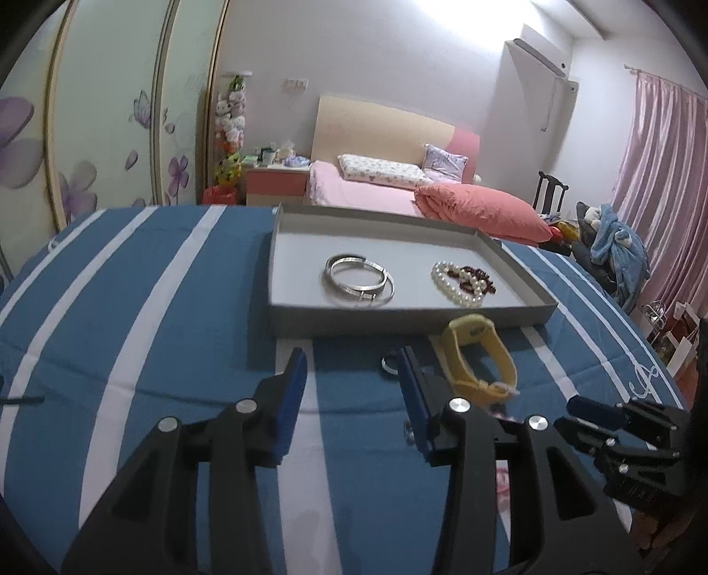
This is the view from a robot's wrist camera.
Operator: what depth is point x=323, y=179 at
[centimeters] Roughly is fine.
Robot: I'd estimate 167 cm.
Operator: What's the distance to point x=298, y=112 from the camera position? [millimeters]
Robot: The camera is 1794 mm from point x=298, y=112.
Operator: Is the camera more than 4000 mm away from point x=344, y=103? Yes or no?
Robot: no
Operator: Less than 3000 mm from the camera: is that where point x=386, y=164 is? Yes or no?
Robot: yes
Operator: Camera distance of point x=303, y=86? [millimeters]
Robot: 1665 mm, roughly.
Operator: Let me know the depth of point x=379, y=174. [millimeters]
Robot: The depth is 1747 mm.
